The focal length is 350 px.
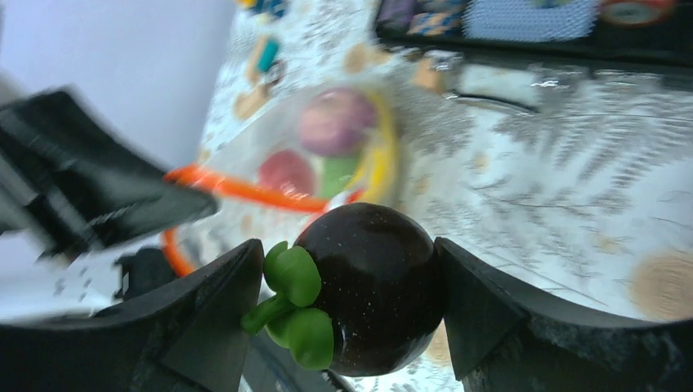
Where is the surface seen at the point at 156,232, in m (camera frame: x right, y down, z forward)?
(-0.132, 0.022, 0.240)

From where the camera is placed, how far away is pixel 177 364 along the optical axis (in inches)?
2.91

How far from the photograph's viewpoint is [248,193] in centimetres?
22.5

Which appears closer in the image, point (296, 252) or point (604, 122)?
point (296, 252)

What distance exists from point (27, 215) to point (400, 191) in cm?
28.9

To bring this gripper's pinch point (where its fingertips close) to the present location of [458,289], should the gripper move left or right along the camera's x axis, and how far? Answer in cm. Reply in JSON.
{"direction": "right", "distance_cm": 3.5}

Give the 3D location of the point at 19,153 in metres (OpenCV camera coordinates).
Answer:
(-0.188, -0.026, 0.199)

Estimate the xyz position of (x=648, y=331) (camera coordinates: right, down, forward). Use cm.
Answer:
(3.6, 1.6, 4.2)

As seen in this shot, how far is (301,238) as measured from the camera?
128mm

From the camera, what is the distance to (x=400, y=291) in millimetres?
111

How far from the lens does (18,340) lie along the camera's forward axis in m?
0.042

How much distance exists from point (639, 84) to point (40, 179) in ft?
1.257

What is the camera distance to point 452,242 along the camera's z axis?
130mm

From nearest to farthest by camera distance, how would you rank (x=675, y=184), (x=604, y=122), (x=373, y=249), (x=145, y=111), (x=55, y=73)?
(x=373, y=249) < (x=675, y=184) < (x=604, y=122) < (x=55, y=73) < (x=145, y=111)

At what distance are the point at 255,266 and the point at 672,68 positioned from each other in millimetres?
244

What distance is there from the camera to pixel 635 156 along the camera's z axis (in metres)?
0.232

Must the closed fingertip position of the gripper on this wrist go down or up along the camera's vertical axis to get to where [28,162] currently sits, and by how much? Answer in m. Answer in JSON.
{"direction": "up", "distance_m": 0.040}

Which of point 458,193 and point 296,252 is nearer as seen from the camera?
point 296,252

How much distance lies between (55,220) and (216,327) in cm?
20.0

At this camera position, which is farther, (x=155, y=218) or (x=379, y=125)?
(x=379, y=125)

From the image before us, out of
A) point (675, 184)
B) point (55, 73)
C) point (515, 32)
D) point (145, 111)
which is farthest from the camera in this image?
point (145, 111)

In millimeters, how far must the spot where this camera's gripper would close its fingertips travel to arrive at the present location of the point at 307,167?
276

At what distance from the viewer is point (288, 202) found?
23.1 centimetres

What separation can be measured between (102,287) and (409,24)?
50.1 centimetres

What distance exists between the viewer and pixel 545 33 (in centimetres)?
25.2

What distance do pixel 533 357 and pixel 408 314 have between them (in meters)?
0.048

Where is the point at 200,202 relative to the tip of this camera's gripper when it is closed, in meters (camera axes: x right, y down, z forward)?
(-0.099, -0.016, 0.086)
